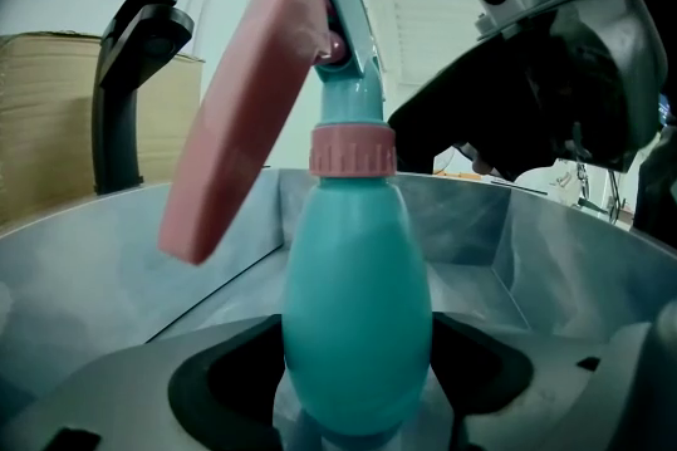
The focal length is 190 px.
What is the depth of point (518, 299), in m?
0.17
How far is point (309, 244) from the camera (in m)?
0.06
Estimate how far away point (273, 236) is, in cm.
30.3
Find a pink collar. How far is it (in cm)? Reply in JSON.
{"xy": [353, 150], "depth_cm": 5.7}
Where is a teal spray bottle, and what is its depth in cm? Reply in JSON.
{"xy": [357, 318], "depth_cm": 5.6}
